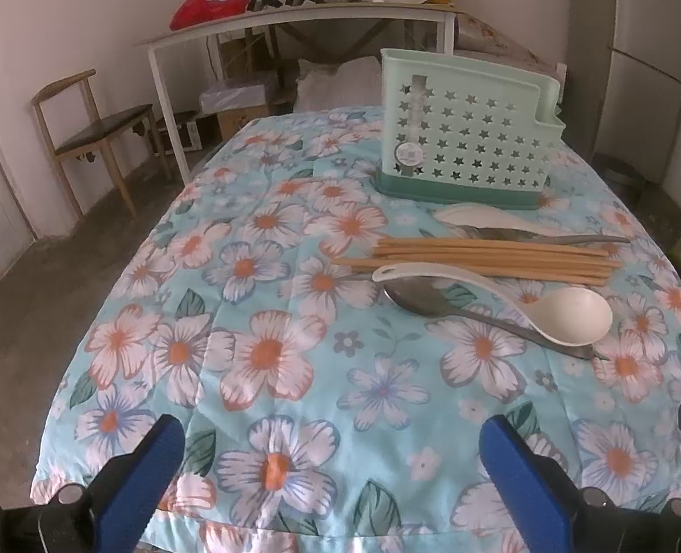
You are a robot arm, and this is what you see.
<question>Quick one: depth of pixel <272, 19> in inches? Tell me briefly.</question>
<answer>About 38.5 inches from the camera.</answer>
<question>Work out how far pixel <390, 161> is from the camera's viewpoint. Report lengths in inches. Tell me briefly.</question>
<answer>That's 13.1 inches.</answer>
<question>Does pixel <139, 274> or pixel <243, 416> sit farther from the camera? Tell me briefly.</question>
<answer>Pixel <139, 274> lies farther out.</answer>
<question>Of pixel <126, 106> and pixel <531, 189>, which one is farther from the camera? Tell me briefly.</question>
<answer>That's pixel <126, 106>.</answer>
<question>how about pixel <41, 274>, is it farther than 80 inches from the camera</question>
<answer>No</answer>
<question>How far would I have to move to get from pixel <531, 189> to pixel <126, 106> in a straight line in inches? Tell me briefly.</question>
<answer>roughly 80.3 inches</answer>
